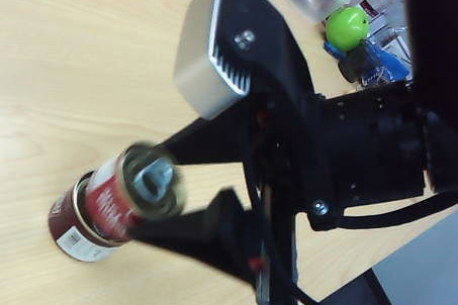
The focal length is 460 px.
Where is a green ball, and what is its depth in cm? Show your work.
Pixel: (346, 28)
Opposite edges: (334, 11), (359, 44)
Apparent size = √((359 − 334)² + (44 − 11)²) = 41 px
Actual size ≈ 8.3 cm
Distance from the camera = focal length × actual size ÷ apparent size = 460 × 8.3 ÷ 41 = 93.1 cm
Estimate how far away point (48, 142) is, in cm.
34.6
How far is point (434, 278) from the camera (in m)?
2.02
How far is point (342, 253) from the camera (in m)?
0.59
